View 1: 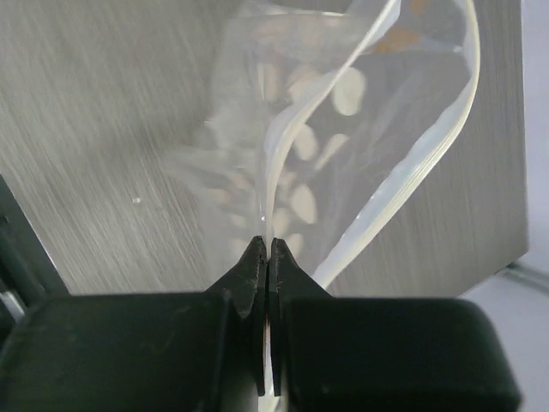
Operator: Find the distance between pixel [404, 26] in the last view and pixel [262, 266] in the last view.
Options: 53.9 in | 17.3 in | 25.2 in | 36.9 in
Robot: 17.3 in
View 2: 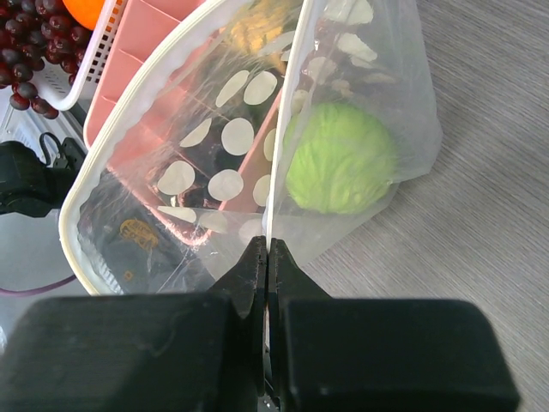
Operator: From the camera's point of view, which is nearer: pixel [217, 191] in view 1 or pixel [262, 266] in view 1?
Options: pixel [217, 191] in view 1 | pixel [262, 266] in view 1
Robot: pixel [262, 266] in view 1
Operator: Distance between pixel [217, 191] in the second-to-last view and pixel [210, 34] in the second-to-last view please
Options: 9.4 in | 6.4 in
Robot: 6.4 in
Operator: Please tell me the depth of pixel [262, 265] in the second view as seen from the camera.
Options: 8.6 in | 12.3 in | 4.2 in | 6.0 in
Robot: 4.2 in
